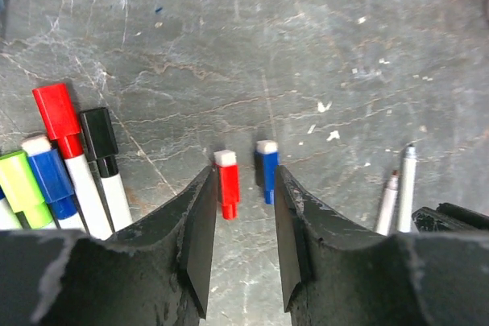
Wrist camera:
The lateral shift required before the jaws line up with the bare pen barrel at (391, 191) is 4.9 in right.
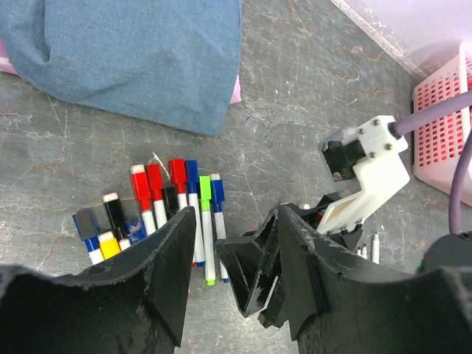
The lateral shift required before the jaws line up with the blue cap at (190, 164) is 1.8 in left.
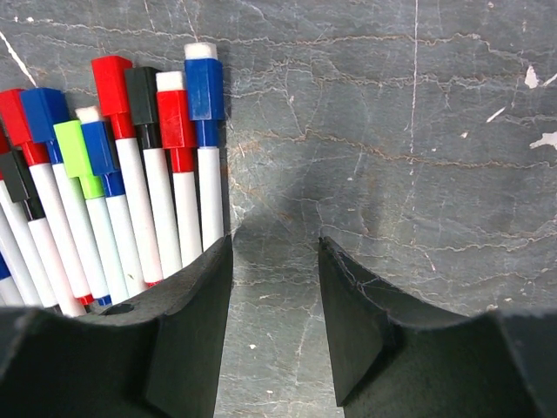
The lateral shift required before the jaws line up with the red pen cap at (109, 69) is 2.7 in left.
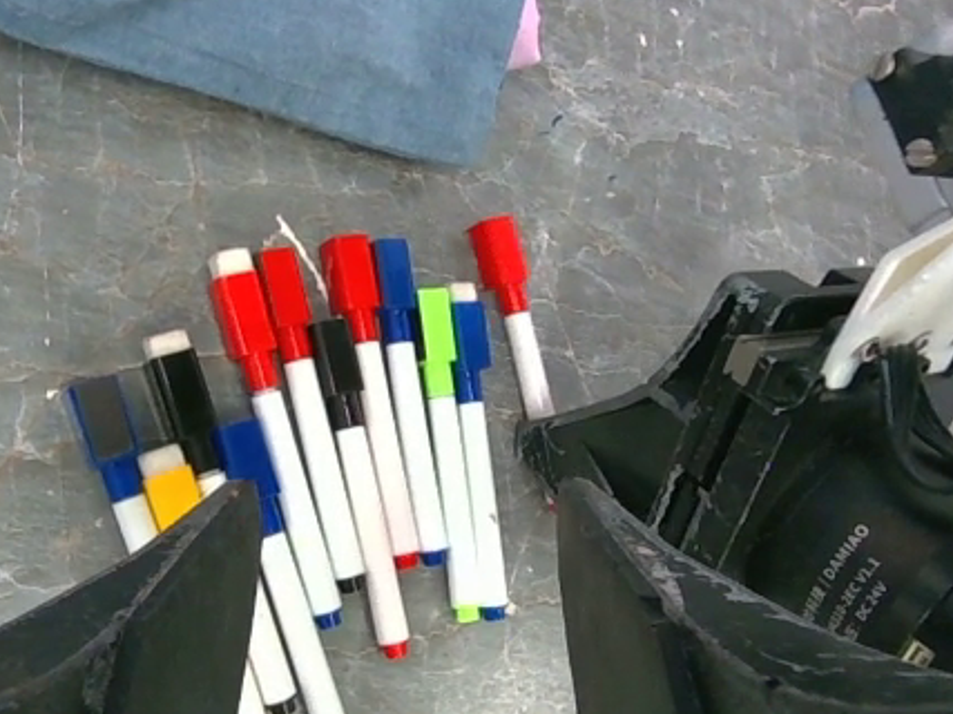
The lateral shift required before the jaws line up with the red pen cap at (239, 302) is 1.9 in left.
